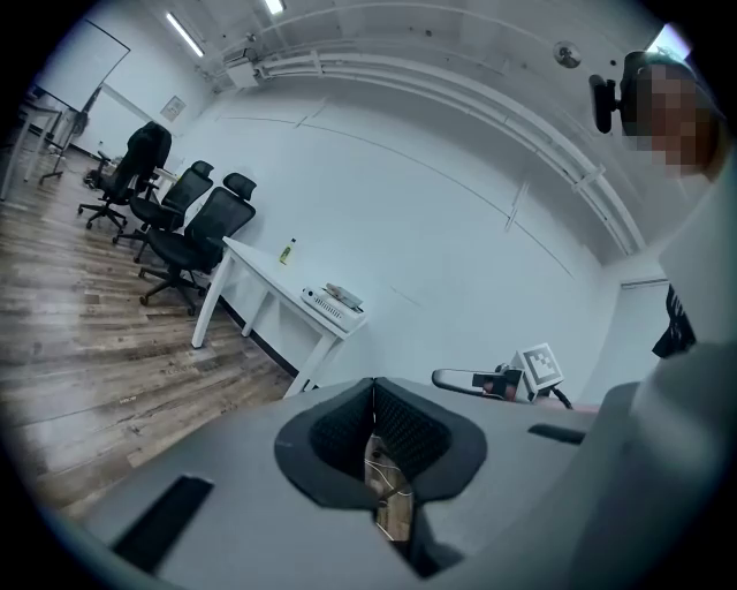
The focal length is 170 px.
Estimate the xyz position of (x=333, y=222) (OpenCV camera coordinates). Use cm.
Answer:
(-30.4, -61.4, 142.6)

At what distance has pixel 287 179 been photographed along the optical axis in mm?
1532

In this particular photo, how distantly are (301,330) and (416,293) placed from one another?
3.239ft

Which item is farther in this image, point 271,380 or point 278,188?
point 278,188

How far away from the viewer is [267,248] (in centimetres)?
149.6

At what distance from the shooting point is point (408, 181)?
1370mm

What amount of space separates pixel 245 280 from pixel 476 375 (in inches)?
75.08

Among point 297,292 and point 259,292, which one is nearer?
point 297,292

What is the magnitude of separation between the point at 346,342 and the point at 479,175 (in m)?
1.951

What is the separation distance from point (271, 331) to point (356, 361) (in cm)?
81.4

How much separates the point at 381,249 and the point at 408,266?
0.251 m

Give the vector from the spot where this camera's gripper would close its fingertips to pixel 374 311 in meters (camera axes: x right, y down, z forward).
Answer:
(0.040, 0.084, 1.224)

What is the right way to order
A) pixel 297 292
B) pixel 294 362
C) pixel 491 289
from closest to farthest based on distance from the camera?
1. pixel 297 292
2. pixel 491 289
3. pixel 294 362

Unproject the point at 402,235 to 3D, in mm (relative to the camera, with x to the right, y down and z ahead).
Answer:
(271, -469, 1345)

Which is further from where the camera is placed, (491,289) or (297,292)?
(491,289)

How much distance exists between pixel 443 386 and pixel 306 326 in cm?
132.9

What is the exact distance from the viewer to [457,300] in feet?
4.139

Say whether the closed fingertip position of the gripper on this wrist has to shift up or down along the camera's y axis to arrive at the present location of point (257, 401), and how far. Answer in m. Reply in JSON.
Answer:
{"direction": "down", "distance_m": 0.654}

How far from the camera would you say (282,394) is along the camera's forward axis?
1.125m

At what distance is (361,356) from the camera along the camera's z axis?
1.325 metres

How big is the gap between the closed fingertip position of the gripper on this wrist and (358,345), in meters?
1.275

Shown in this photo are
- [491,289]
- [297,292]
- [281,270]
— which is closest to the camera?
[297,292]

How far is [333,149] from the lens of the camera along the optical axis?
1492 millimetres

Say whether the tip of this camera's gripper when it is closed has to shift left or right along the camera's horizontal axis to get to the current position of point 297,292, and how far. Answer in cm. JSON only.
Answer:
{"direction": "left", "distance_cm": 36.0}

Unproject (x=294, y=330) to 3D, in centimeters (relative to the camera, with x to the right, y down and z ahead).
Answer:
(-63.6, 31.0, 140.6)

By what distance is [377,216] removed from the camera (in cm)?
138.1

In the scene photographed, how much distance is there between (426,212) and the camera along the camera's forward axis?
4.375 feet
